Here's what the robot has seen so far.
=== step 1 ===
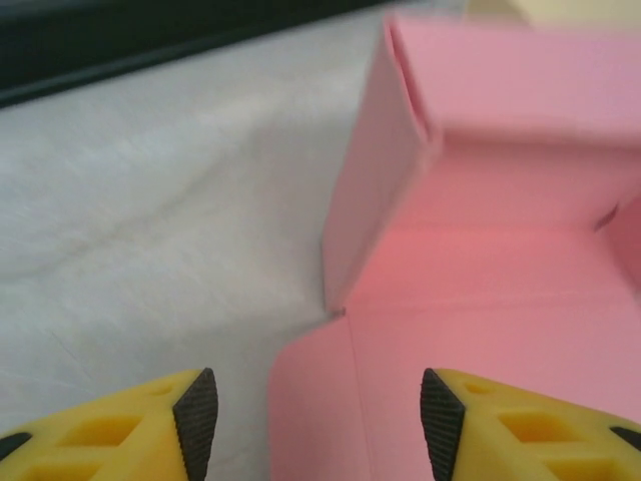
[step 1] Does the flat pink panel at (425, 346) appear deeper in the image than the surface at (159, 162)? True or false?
false
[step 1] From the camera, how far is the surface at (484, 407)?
0.07 meters
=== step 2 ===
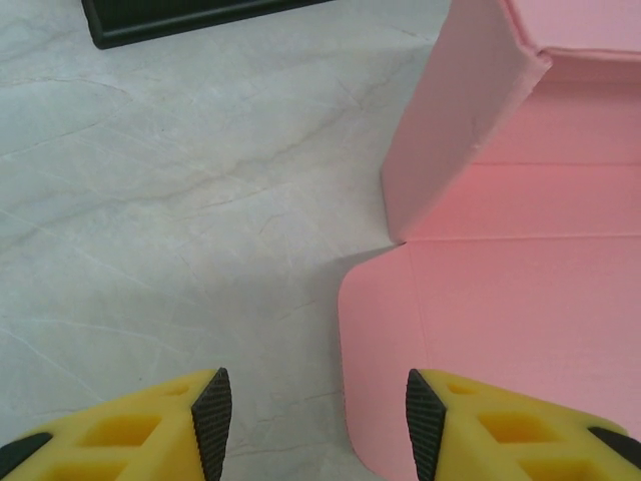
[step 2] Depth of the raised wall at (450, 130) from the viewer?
0.12 meters
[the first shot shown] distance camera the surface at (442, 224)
0.19 meters
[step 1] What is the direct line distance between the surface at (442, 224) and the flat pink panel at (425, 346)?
0.06 meters
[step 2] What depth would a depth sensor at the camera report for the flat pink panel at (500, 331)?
0.16 meters
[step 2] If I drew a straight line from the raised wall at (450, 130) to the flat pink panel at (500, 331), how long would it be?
0.09 meters
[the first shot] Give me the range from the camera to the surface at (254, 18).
0.25 meters
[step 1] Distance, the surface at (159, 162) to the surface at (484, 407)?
0.18 meters
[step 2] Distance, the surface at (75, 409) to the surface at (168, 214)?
0.08 meters
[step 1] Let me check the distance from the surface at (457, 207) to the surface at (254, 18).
0.18 meters
